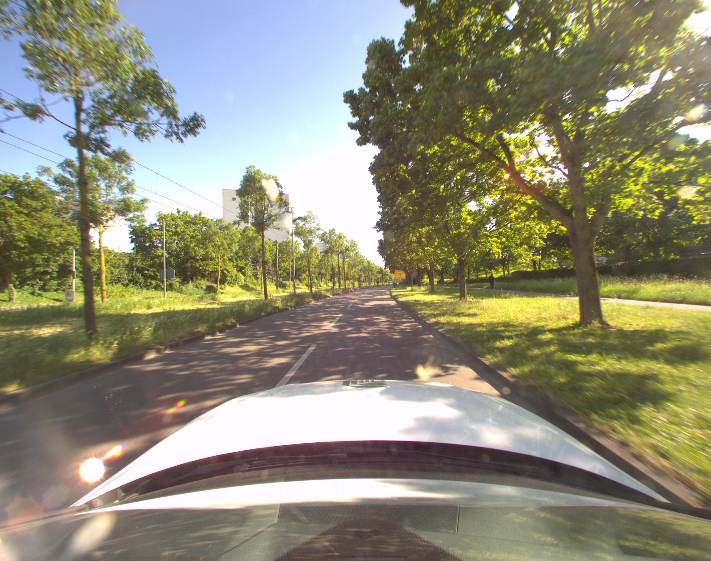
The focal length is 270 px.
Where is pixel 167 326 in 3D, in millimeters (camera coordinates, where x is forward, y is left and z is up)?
(7565, 5493, -1343)

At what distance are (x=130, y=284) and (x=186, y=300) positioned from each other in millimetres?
21499

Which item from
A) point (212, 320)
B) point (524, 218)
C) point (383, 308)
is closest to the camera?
point (212, 320)

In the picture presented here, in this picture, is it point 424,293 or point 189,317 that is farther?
point 424,293

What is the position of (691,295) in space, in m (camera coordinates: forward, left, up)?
(11.32, -14.08, -0.72)

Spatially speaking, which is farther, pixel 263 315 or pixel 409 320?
pixel 263 315

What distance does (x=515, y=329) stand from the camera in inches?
268

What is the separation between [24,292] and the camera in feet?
77.9

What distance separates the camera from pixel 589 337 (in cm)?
563

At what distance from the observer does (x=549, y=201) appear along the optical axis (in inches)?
295

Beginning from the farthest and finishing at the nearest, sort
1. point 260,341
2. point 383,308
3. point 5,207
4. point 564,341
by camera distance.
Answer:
point 5,207 → point 383,308 → point 260,341 → point 564,341

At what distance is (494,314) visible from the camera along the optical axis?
9626 millimetres

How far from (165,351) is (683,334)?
394 inches

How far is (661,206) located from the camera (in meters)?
8.61

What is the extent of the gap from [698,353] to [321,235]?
23.4 meters

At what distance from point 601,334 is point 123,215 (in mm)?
22608

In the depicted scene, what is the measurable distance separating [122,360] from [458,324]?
25.6 ft

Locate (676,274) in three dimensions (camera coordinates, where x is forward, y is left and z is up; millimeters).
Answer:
(22060, -26193, 381)

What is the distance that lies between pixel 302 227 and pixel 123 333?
20.2 meters

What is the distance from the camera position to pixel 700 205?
26.1 feet

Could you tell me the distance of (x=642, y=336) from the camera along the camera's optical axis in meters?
5.50

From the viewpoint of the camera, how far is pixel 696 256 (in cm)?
2100

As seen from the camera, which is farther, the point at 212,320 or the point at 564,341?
the point at 212,320
